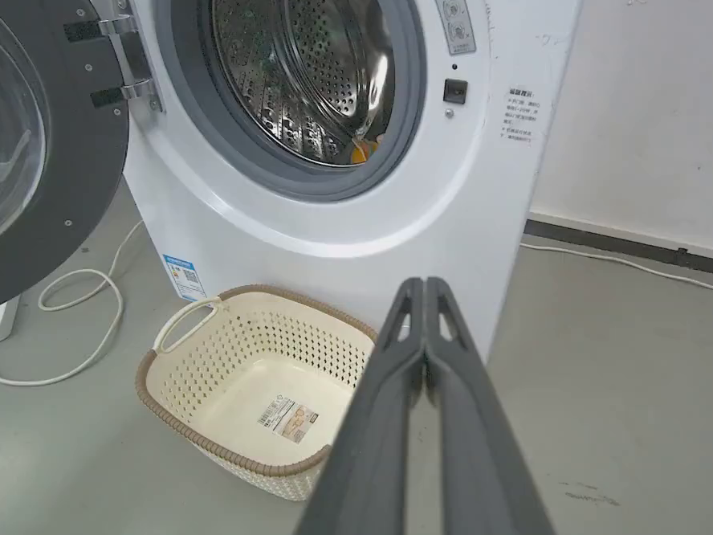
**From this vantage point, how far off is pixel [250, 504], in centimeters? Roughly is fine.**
Roughly 56 cm

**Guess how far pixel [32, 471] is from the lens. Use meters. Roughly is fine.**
Roughly 0.62 m

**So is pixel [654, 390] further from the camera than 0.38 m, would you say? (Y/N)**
Y

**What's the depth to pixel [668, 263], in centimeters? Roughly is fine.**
Roughly 86 cm

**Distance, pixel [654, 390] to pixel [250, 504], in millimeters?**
Roughly 686 mm

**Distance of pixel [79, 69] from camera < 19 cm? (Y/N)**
N

